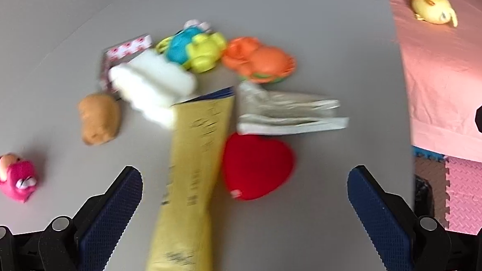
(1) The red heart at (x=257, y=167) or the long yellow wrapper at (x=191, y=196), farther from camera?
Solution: the red heart
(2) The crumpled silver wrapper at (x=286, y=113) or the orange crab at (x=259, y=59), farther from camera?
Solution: the orange crab
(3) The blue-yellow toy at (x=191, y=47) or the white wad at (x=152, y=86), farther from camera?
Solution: the blue-yellow toy
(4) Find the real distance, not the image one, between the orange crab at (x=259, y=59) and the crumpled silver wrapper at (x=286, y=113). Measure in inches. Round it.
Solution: roughly 2 inches
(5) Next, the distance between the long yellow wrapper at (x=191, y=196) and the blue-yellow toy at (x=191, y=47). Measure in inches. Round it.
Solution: roughly 6 inches
